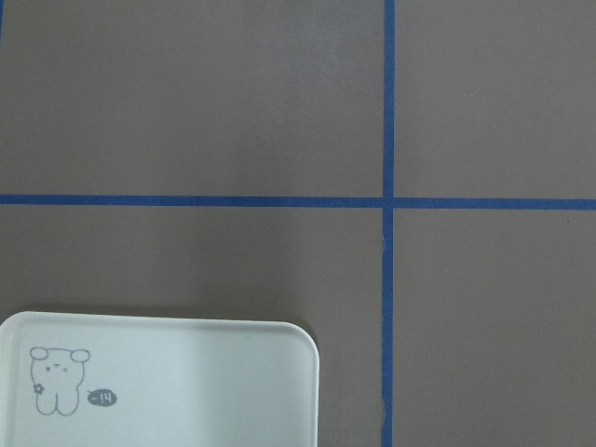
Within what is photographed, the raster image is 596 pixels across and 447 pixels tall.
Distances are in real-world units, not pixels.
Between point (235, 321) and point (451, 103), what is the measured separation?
0.954ft

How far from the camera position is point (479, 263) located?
15.71 inches

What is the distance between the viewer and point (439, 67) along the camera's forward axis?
413mm

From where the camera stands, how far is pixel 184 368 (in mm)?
406

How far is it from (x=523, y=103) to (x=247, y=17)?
0.923 feet

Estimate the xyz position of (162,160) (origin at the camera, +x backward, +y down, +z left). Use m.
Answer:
(-0.424, -0.061, 0.134)

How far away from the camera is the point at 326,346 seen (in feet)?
1.320

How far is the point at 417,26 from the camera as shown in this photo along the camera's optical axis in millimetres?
417

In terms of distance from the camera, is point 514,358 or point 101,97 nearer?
point 514,358

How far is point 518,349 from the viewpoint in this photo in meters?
0.392

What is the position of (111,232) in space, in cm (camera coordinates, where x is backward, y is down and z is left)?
(-42.3, 1.0, 18.4)

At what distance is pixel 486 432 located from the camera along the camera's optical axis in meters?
0.388

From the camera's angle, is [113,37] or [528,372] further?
[113,37]

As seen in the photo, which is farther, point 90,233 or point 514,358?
point 90,233

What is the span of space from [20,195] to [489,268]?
46.2cm

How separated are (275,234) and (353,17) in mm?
227

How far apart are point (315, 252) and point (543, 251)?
21.1 centimetres

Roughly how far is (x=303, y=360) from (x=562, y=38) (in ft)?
1.286

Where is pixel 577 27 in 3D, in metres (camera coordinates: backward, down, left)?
(-0.407, -0.186, -0.267)

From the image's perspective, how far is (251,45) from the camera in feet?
1.399

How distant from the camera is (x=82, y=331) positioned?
1.357 ft
